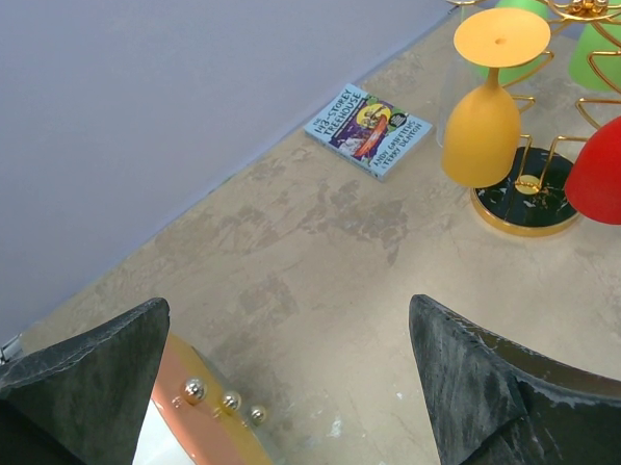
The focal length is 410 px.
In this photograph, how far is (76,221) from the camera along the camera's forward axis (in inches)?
24.79

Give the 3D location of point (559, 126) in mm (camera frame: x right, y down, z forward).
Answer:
(408, -174, 660)

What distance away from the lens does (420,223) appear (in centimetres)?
61.8

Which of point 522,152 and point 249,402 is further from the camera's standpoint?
point 522,152

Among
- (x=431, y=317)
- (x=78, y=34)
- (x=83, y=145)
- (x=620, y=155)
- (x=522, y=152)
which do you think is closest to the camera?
(x=431, y=317)

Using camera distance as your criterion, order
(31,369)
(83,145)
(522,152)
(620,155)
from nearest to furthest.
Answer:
1. (31,369)
2. (620,155)
3. (83,145)
4. (522,152)

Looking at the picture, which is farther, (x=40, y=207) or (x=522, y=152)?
(x=522, y=152)

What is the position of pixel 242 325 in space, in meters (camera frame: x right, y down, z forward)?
(-0.099, 0.136, 0.591)

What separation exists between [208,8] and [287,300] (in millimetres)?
434

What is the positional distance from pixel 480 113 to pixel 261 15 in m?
0.40

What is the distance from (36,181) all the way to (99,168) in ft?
0.27

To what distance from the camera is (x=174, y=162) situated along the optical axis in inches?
26.84

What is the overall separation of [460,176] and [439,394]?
0.39 metres

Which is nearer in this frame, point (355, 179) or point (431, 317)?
point (431, 317)

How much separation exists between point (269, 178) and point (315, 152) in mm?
97

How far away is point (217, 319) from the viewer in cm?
60.4

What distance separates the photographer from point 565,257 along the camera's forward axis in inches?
21.31

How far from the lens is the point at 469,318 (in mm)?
526

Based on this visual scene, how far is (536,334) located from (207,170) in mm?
576

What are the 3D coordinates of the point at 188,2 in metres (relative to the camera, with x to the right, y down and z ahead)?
(-0.167, -0.316, 0.555)

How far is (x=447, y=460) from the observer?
0.358 ft

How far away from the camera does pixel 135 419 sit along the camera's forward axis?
117 millimetres

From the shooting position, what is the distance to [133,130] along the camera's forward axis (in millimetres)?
606
